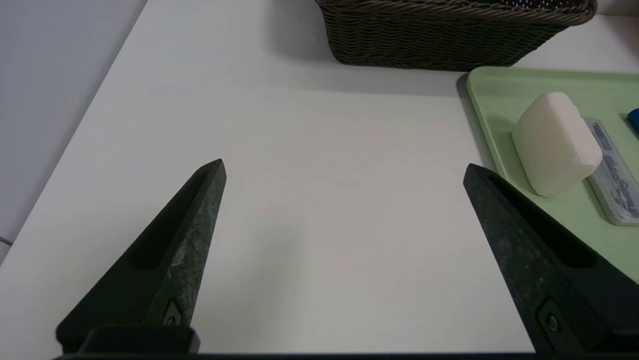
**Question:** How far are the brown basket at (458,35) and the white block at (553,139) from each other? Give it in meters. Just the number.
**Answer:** 0.147

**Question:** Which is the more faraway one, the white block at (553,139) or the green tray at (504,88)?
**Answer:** green tray

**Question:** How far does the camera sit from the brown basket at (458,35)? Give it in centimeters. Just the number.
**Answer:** 34.5

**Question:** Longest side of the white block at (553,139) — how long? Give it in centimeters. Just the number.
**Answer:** 8.6

